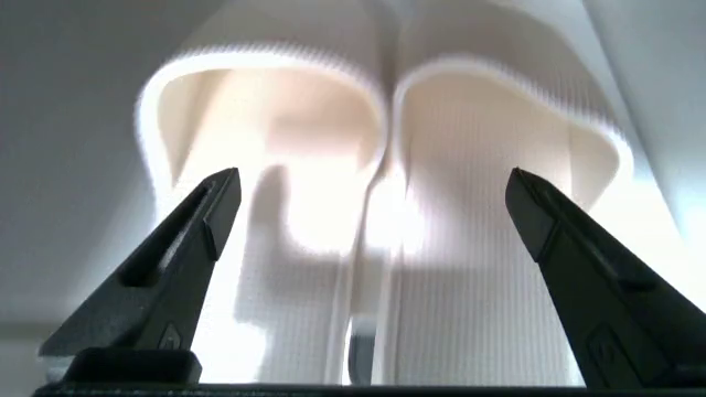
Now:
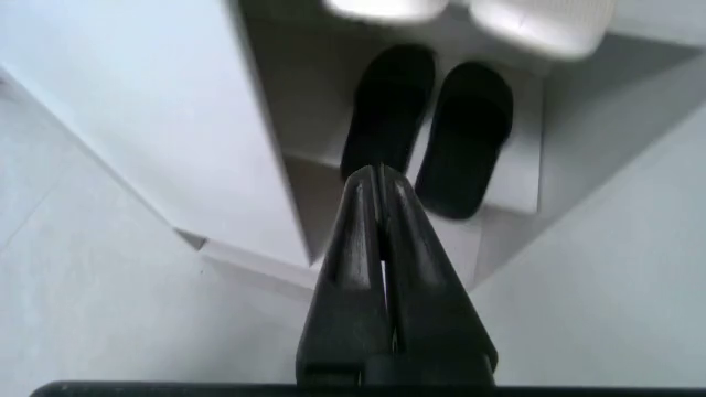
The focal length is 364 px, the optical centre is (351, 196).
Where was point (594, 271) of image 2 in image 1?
out of view
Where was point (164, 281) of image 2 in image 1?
out of view
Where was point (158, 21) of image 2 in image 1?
out of view
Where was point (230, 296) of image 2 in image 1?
out of view
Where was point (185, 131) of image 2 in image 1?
out of view
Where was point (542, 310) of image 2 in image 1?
out of view
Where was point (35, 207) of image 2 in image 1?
out of view
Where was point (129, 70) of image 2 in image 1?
out of view
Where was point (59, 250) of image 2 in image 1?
out of view
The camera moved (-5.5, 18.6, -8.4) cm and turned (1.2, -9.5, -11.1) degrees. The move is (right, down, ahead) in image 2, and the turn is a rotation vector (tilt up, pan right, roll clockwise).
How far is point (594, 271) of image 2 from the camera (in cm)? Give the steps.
In image 1: out of view, so can't triangulate
Estimated depth ≈ 26.4 cm
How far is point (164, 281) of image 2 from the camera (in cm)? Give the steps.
In image 1: out of view, so can't triangulate
Estimated depth ≈ 78.2 cm
